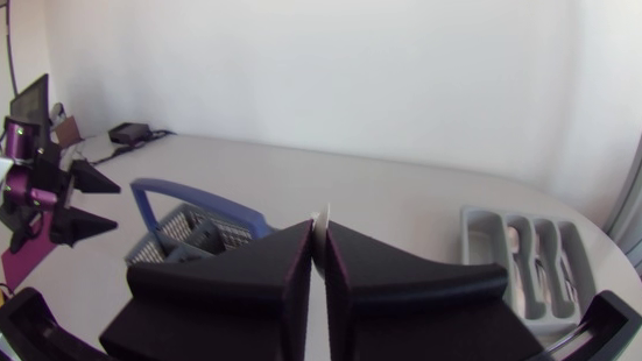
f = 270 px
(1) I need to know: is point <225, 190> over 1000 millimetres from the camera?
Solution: no
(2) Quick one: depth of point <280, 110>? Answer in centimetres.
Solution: approximately 77.2 centimetres
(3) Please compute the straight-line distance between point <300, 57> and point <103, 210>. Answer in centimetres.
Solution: approximately 71.0 centimetres
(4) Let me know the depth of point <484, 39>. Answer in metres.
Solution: approximately 0.475 metres
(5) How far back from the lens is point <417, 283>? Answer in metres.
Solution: approximately 0.044 metres
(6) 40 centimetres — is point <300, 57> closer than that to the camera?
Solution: no
